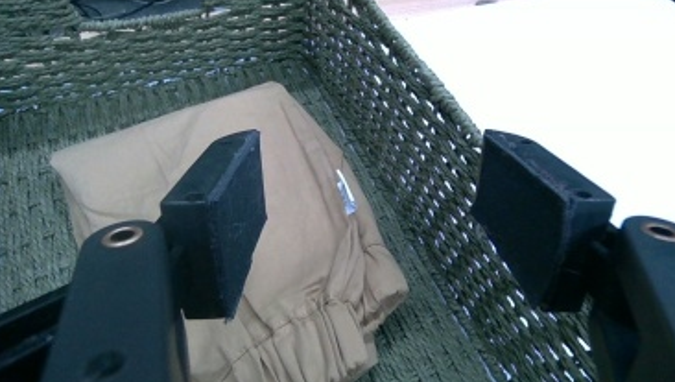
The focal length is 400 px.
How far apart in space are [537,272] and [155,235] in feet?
0.260

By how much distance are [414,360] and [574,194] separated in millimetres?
187

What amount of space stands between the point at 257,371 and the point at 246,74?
25.7 centimetres

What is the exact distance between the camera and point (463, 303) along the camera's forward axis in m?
0.250

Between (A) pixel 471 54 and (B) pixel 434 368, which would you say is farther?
(A) pixel 471 54

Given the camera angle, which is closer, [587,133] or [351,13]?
[351,13]

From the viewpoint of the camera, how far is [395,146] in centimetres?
26.5

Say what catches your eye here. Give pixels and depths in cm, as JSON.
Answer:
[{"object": "tan garment", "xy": [296, 220], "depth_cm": 25.3}]

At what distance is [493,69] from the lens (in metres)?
0.410

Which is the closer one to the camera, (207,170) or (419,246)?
(207,170)

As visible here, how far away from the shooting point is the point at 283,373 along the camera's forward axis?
7.51 inches

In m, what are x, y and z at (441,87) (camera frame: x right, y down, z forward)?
(0.054, -0.054, 0.206)

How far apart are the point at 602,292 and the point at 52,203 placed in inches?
12.25

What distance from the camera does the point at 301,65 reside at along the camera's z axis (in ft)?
1.228

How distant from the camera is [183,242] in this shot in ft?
0.261

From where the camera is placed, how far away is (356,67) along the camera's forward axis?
0.919 feet

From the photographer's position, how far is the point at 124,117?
1.051 ft

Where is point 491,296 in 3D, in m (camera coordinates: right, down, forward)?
(0.085, 0.058, 0.217)
